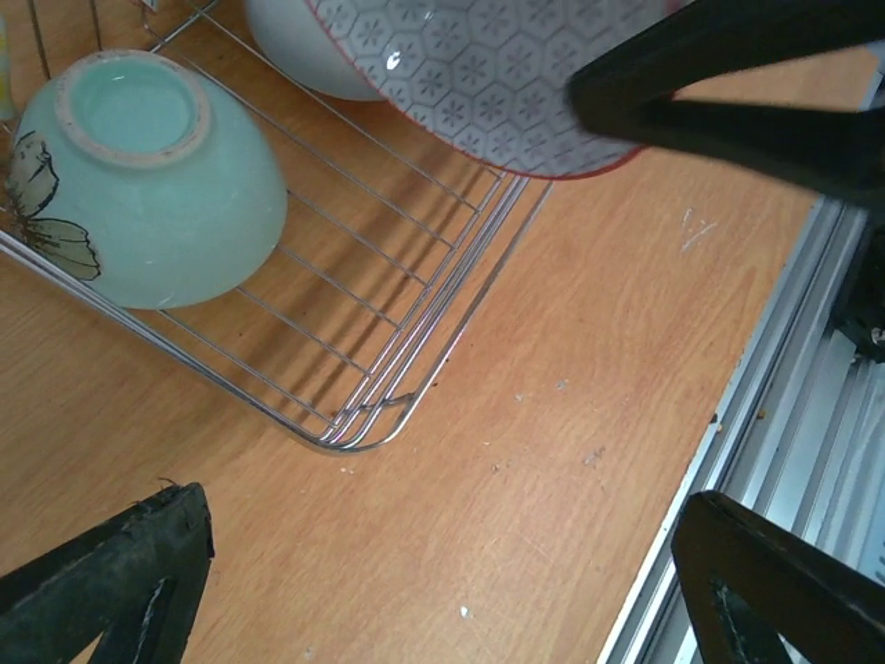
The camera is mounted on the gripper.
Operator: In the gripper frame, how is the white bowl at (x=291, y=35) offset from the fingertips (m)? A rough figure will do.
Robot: 0.08 m to the left / 0.09 m up / 0.25 m forward.
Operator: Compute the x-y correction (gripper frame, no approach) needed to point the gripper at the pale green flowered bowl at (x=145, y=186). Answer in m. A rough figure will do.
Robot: 0.11 m to the left / 0.03 m up.
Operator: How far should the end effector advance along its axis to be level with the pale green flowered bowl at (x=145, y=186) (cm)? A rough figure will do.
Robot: About 13 cm.
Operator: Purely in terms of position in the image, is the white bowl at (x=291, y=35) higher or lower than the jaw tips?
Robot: Higher.
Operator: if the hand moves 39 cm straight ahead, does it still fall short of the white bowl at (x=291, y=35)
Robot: No.
